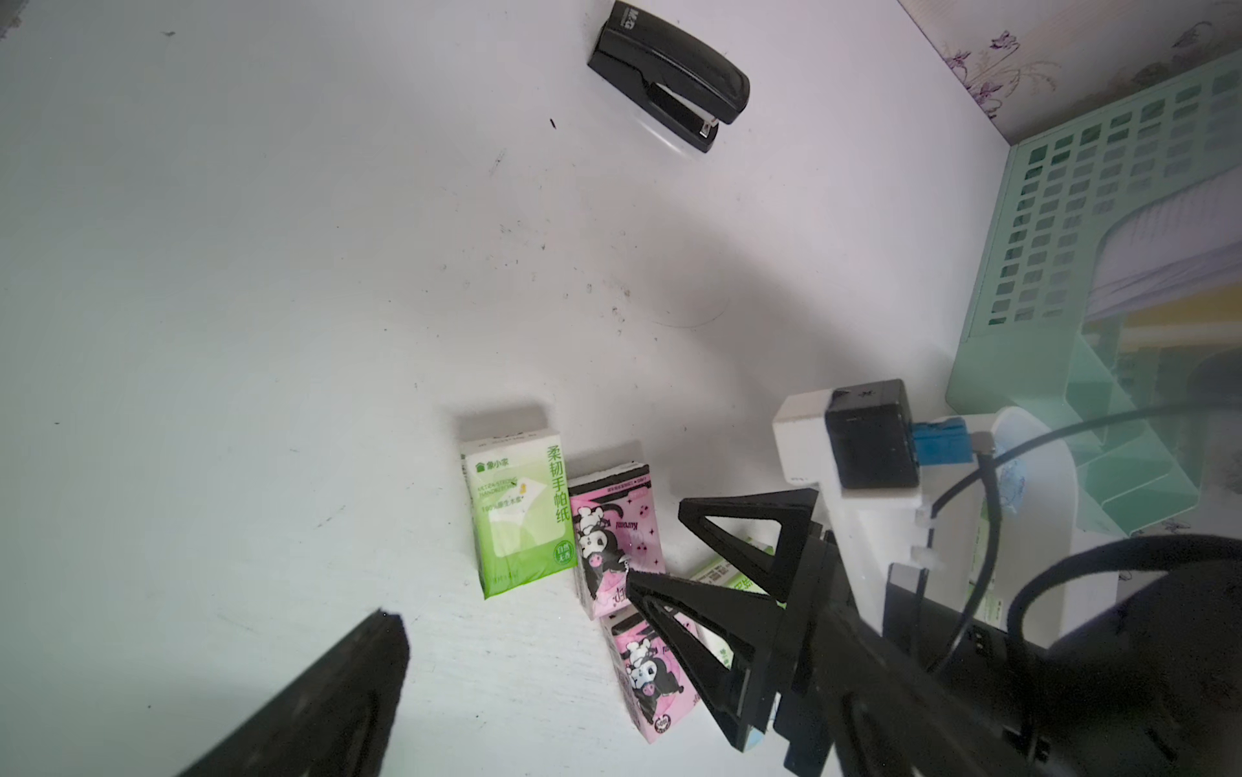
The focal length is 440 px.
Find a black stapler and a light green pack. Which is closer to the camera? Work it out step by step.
Black stapler: at (657, 63), depth ~ 27.4 cm
Light green pack: at (515, 467), depth ~ 23.1 cm
Compare the depths: 23.1 < 27.4
Closer: light green pack
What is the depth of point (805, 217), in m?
0.369
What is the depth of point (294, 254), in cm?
22.0
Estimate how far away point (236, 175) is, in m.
0.212
